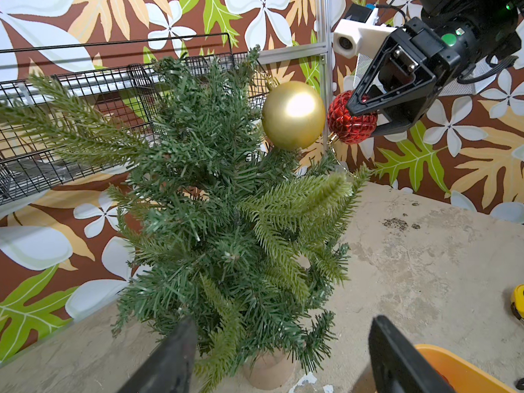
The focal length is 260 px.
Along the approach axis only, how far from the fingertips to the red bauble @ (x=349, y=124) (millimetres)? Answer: 207 mm
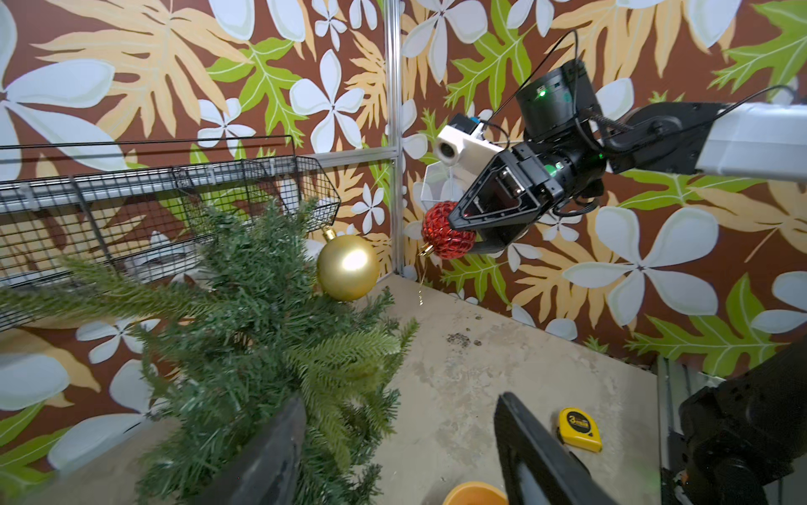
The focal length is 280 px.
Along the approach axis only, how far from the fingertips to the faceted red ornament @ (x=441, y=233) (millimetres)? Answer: 187 mm
